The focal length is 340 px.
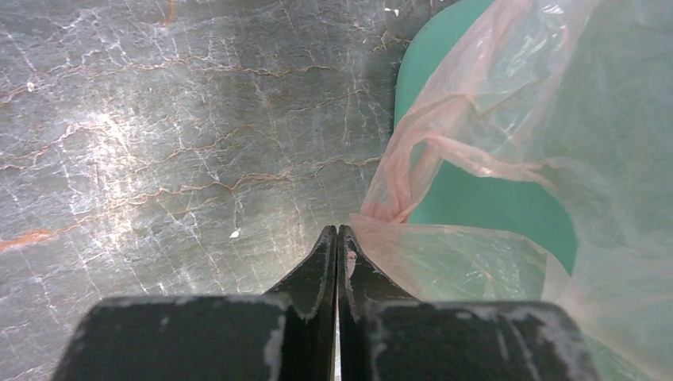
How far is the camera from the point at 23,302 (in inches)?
6.13

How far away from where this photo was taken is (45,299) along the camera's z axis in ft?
0.521

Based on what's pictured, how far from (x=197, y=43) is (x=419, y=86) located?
4.44 inches

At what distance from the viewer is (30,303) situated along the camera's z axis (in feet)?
0.515

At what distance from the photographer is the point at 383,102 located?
201 mm

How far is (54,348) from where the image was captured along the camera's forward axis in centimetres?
16.5

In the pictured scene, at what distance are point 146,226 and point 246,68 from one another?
92 millimetres

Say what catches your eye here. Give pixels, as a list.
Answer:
- green bin wall (484, 202)

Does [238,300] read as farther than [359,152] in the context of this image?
No

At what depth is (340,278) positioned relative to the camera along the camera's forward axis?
0.306 ft

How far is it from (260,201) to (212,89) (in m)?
0.062

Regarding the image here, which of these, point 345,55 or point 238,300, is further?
point 345,55

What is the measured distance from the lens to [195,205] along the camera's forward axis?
175 mm

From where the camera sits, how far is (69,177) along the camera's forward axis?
15.1 centimetres

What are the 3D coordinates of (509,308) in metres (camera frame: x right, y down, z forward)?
(0.016, 0.011, 0.033)

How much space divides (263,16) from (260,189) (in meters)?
0.087

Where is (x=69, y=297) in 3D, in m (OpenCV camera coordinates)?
(-0.131, 0.051, 0.163)
